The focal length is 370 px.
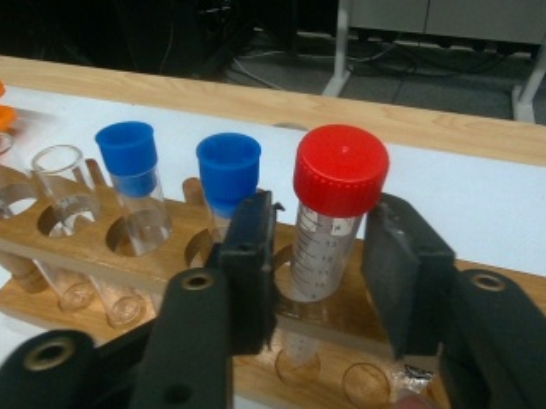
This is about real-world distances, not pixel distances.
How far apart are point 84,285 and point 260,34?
6.982 feet

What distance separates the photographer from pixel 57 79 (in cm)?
45.5

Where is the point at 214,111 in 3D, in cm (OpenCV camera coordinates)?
(-6.1, -9.7, 38.6)

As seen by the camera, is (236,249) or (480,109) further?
(480,109)

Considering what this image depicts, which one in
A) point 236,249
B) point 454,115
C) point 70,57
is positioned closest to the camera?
point 236,249

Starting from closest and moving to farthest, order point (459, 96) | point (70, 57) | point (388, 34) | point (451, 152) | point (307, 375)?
point (307, 375), point (451, 152), point (70, 57), point (459, 96), point (388, 34)

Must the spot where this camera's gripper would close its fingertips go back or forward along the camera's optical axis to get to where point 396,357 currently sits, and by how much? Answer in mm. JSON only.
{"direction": "back", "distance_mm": 34}

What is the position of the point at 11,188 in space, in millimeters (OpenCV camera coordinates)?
(-95, -6, 136)

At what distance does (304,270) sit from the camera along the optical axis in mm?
92

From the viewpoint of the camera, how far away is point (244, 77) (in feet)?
5.794

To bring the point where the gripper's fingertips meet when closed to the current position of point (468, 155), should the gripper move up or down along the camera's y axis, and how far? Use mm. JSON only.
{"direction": "up", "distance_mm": 50}

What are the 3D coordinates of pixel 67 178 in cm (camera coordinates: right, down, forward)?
(-6.7, -0.9, 12.1)

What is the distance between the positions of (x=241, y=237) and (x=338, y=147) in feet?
0.085

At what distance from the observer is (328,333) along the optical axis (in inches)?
4.04

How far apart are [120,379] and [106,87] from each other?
1.440 feet

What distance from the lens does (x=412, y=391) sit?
15.2 centimetres

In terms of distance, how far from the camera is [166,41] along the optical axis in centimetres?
144.5

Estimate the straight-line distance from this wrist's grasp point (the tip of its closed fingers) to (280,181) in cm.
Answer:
16.4

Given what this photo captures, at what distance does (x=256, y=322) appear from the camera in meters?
0.073

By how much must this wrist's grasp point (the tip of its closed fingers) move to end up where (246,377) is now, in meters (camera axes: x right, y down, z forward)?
(-0.023, 0.067, 0.049)

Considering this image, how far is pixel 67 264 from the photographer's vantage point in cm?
12.8

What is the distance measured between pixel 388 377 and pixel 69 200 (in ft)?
0.473

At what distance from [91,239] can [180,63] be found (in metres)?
1.549

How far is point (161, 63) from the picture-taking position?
58.43 inches

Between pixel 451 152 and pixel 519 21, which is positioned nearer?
pixel 451 152

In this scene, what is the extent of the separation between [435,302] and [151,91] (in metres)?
0.421

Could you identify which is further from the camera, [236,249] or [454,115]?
[454,115]
